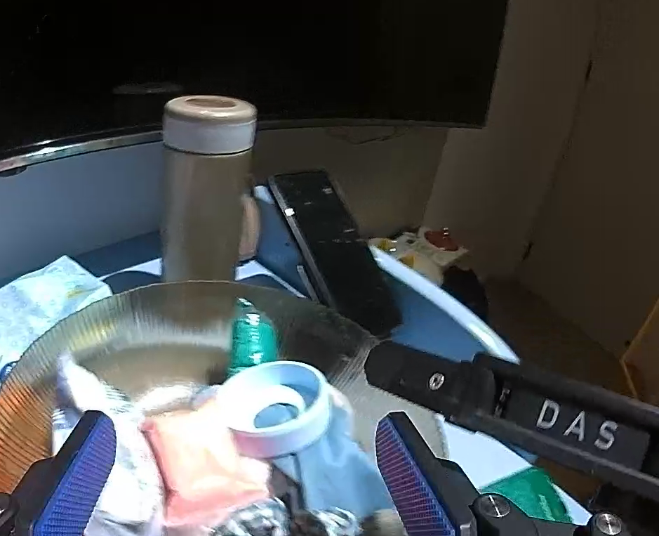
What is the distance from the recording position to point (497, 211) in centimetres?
169.6

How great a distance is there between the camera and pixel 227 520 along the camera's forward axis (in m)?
0.158

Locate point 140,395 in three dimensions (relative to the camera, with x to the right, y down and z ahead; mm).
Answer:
(-136, 93, 284)

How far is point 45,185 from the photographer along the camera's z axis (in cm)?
35.7

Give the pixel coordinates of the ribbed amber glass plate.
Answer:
(50, 397)

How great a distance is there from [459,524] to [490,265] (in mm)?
2152

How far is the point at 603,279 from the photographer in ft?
6.514

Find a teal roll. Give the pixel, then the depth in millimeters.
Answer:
(250,341), 288 millimeters

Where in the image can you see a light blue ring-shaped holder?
(282, 407)

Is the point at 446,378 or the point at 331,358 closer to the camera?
the point at 446,378

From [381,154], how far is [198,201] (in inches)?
22.00

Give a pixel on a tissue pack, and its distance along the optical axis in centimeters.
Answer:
[22,312], 25.0 centimeters

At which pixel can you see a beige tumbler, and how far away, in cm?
(208,193), 30.8 cm

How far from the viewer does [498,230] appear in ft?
6.124

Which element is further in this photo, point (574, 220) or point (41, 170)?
point (574, 220)

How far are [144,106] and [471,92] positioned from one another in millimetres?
660

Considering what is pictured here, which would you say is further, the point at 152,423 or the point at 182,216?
the point at 182,216

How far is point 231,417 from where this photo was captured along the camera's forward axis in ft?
0.703

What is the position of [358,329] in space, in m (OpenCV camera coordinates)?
(0.022, 0.045, 0.316)

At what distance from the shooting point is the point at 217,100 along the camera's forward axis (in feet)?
1.001

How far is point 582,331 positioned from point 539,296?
33.0 centimetres

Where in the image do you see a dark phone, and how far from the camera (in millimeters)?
(335, 249), 358 millimeters

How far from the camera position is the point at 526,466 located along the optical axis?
1.068ft
